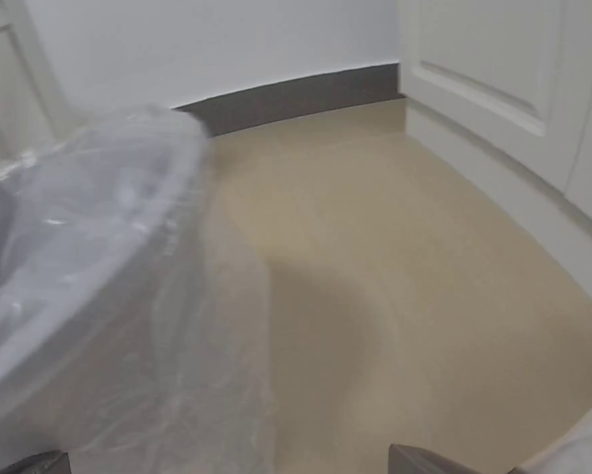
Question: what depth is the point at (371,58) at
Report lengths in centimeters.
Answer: 81.4

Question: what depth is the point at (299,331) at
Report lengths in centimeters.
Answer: 35.5

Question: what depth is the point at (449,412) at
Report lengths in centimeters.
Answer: 27.2

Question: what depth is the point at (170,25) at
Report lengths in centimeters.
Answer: 65.1

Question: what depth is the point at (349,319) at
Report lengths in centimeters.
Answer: 36.2

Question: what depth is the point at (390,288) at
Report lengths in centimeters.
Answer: 39.2

